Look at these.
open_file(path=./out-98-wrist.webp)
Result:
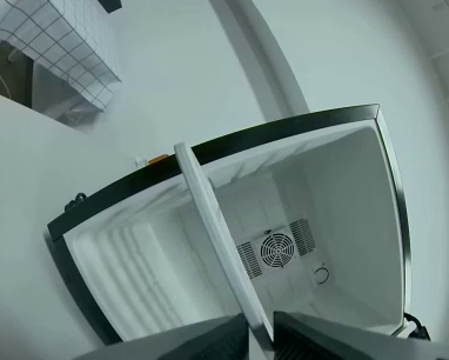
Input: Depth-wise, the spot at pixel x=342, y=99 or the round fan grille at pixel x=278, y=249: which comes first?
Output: the round fan grille at pixel x=278, y=249
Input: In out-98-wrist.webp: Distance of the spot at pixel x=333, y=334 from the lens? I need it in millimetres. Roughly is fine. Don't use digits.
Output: fifty millimetres
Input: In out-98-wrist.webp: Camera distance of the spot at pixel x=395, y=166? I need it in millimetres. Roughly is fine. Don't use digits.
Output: one hundred eighty-nine millimetres
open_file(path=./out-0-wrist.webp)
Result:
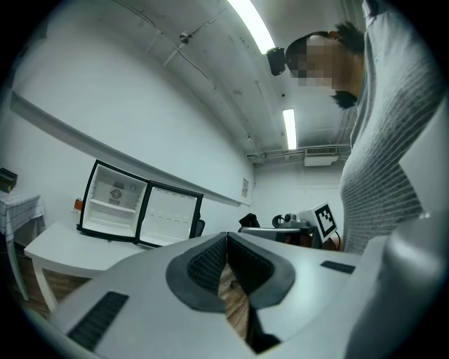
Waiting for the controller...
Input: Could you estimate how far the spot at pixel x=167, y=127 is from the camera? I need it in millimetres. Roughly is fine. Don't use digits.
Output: one thousand three hundred thirty-five millimetres
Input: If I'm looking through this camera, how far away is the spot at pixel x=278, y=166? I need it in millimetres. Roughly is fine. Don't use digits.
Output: three thousand four hundred sixty-one millimetres
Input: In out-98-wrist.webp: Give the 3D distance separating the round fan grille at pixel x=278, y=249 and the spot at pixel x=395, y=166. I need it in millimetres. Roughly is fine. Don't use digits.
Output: two hundred ninety-three millimetres
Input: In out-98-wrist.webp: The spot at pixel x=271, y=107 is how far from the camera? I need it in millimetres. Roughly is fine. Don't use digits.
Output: eight hundred twelve millimetres
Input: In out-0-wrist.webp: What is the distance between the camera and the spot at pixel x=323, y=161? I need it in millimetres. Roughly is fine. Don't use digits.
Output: two thousand three hundred thirty-five millimetres
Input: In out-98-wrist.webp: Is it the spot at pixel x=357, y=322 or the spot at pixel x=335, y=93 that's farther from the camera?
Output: the spot at pixel x=335, y=93
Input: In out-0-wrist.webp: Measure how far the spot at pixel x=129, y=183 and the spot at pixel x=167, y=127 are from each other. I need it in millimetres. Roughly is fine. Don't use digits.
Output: nine hundred ninety-two millimetres
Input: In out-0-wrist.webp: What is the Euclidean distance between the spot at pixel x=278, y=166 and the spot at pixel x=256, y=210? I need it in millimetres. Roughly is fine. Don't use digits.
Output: one thousand seven hundred twenty-five millimetres
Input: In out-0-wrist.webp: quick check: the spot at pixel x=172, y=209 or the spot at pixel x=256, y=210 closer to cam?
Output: the spot at pixel x=172, y=209
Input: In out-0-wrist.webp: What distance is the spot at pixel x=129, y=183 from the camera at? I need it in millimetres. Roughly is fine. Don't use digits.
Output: seven hundred thirty-eight millimetres
